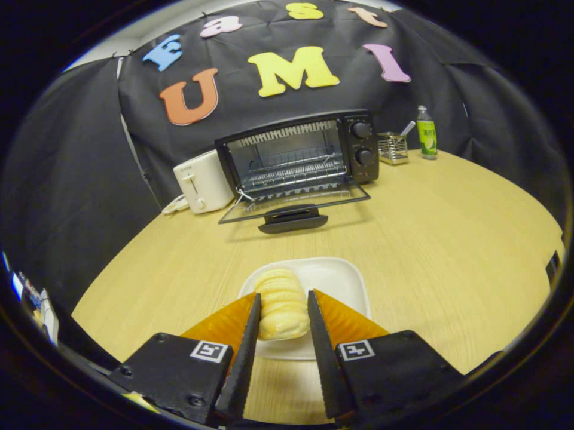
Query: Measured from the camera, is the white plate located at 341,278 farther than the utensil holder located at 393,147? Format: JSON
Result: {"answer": false}
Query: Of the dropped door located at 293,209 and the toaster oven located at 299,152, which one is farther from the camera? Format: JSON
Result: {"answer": "toaster oven"}
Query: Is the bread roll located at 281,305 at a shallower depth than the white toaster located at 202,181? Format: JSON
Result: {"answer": true}
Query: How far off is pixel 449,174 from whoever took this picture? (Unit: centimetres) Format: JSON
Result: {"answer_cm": 37.5}
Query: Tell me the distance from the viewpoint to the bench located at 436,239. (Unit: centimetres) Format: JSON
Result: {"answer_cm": 20.7}
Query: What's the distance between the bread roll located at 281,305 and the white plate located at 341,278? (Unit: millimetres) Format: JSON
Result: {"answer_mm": 102}
